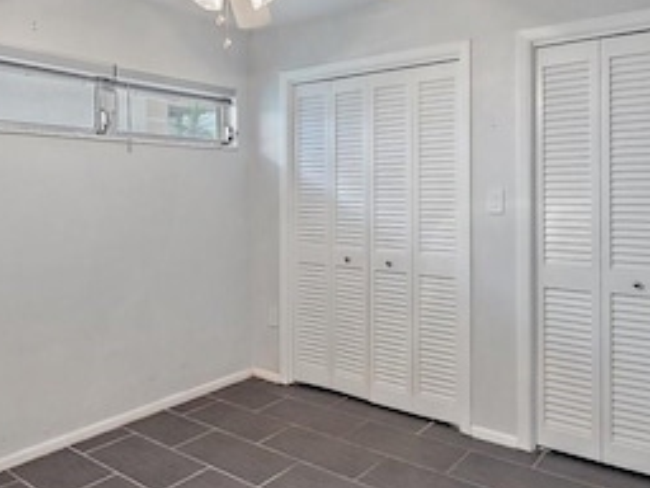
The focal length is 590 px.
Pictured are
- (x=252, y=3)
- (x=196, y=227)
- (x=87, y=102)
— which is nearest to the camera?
(x=252, y=3)

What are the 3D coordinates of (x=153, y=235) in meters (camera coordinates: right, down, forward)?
(-0.95, -0.07, 3.27)

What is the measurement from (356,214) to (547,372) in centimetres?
129

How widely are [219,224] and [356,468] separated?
1655 mm

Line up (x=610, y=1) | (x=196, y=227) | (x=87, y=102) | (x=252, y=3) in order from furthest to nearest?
1. (x=196, y=227)
2. (x=87, y=102)
3. (x=610, y=1)
4. (x=252, y=3)

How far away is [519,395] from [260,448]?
4.14ft

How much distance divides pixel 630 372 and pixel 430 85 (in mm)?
1651

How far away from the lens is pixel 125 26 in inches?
119

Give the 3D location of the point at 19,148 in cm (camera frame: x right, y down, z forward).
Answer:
(-139, -45, 266)

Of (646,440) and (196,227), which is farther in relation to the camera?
(196,227)

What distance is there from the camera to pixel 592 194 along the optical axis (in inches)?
103

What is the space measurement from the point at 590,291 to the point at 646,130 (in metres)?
0.74

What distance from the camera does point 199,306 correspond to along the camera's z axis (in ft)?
11.7

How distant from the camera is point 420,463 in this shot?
2772 mm

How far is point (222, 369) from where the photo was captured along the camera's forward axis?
12.4 ft

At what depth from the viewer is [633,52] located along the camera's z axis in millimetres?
2445

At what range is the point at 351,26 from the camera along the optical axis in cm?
326

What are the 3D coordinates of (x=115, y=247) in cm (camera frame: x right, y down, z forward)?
(-109, 0, 309)

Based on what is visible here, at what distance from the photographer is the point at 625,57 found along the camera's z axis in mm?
2468

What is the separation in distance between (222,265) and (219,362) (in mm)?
597

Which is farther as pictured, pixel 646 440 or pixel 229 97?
pixel 229 97

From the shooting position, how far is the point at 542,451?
289 centimetres

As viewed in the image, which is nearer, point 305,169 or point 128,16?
point 128,16
